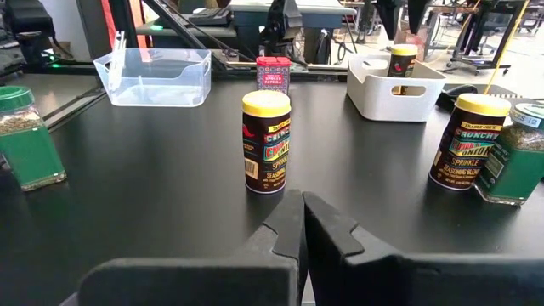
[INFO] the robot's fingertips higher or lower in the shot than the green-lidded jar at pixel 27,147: lower
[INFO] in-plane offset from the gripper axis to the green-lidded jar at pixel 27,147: left 282mm / down 41mm
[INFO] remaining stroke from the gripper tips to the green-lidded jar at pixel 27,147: 185mm
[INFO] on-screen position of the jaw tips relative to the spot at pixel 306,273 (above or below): above
